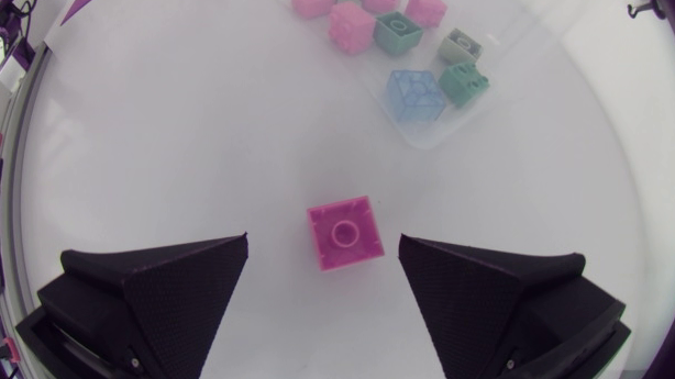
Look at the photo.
Of the pair the spot at pixel (x=261, y=200) and the spot at pixel (x=216, y=319), the one farther out is the spot at pixel (x=261, y=200).
Of the two, the brick at (x=343, y=234) and the spot at pixel (x=243, y=241), the one nearest the camera is the spot at pixel (x=243, y=241).
Between the spot at pixel (x=246, y=308) and the brick at (x=343, y=234), the distance is 0.07 m.
The camera sees the spot at pixel (x=246, y=308) at a depth of 0.12 m.
From the lens, the spot at pixel (x=153, y=167) is about 0.14 m away.
The spot at pixel (x=422, y=126) sits 0.17 m from the camera.
